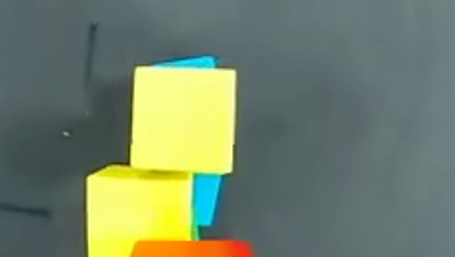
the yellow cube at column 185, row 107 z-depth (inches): 5
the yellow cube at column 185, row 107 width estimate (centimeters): 3
